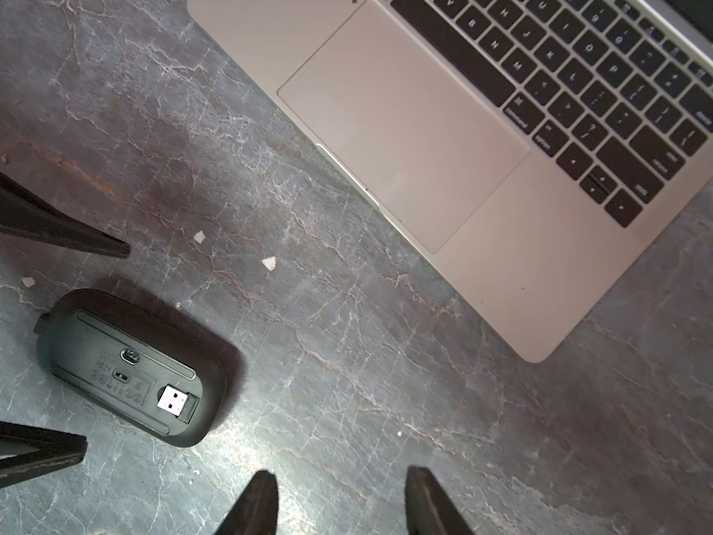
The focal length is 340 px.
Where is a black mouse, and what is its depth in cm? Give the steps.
Pixel: (109, 361)
Edges: (45, 312), (220, 410)
Size in pixels = √((220 - 45)² + (410 - 312)²) = 201 px
Physical size ≈ 11.2 cm
Distance = focal length × physical size / size in pixels = 340 × 11.2 / 201 = 18.9 cm
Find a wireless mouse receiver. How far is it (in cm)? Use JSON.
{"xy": [177, 403], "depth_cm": 18.8}
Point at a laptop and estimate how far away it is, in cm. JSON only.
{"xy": [409, 130], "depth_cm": 21.1}
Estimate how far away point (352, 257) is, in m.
0.215
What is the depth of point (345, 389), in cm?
21.0
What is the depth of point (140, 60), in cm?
23.0
